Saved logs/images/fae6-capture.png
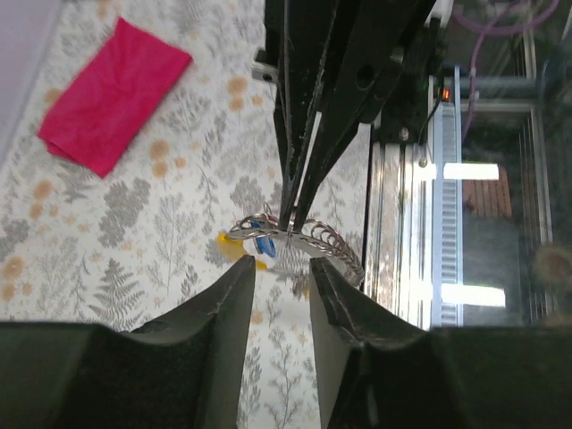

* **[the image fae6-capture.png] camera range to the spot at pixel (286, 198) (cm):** 17.2
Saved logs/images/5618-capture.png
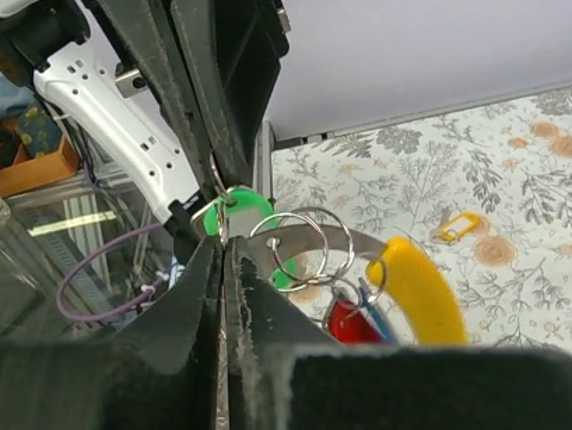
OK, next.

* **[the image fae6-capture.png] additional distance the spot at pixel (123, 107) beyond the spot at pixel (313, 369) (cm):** 17.7
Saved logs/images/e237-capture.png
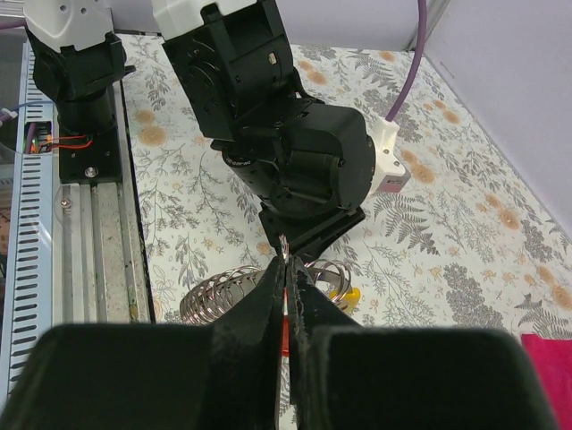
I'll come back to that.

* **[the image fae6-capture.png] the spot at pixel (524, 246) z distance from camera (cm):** 46.0
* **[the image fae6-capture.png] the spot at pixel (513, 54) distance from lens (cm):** 55.1
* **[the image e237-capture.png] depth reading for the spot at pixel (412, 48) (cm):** 91.9
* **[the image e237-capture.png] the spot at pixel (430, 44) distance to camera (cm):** 89.0
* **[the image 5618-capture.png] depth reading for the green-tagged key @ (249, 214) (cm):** 17.6
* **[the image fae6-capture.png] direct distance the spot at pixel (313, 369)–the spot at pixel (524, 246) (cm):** 32.7
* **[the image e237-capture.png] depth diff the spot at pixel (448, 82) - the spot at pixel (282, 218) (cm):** 48.1
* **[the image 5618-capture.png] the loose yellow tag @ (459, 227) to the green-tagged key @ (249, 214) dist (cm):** 49.1
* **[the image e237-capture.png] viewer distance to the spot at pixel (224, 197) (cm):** 47.8
